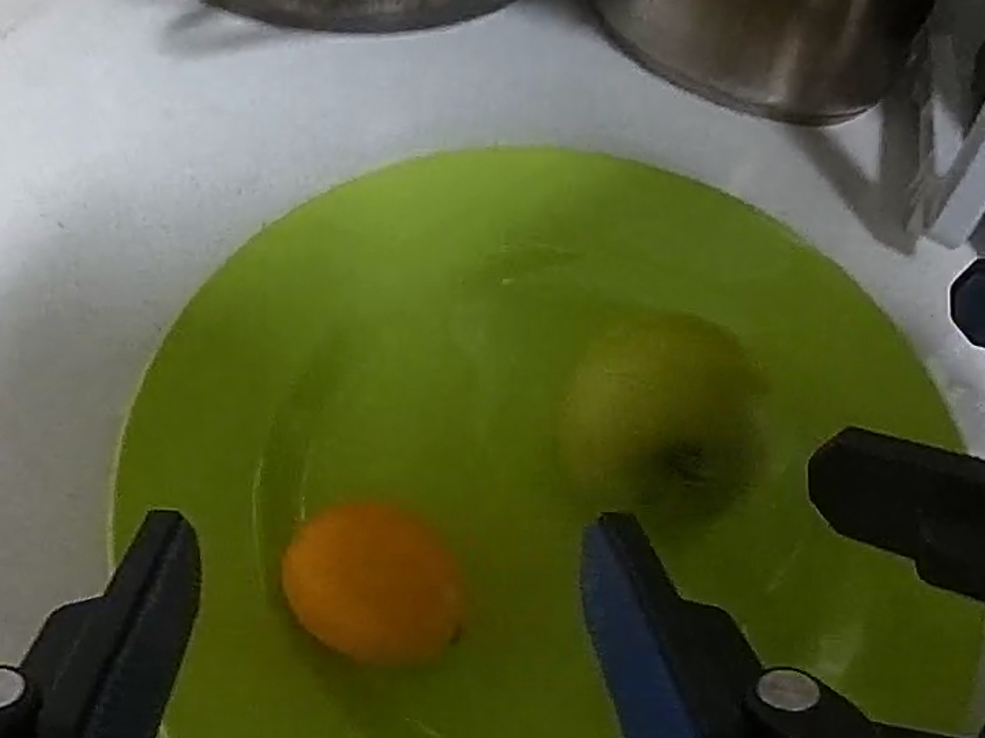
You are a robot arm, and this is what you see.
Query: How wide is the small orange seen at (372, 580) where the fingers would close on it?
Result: That'd be about 36 millimetres.
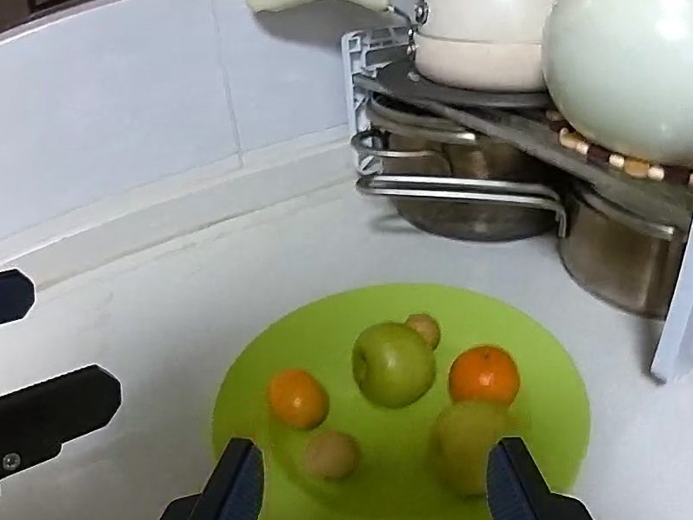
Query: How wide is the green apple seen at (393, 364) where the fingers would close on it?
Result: That'd be about 46 millimetres.
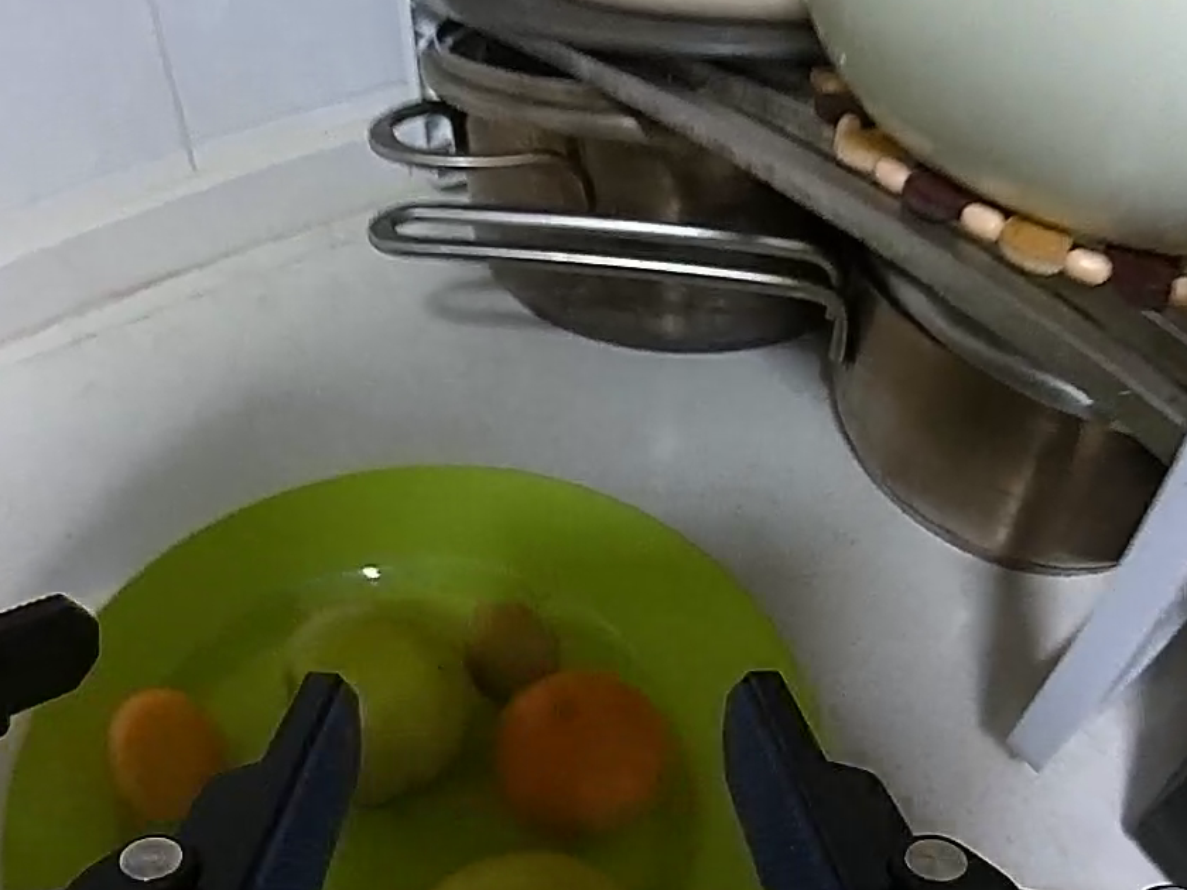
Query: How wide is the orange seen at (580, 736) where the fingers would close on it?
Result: That'd be about 41 millimetres.
